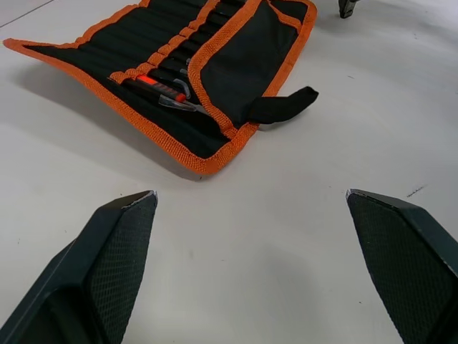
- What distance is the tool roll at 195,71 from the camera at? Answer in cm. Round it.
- 19 centimetres
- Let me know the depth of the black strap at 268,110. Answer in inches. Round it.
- 7 inches
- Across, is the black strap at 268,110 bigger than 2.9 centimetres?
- no
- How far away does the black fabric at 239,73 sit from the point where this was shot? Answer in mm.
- 207 millimetres
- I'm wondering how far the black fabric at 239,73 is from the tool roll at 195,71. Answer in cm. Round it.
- 3 centimetres
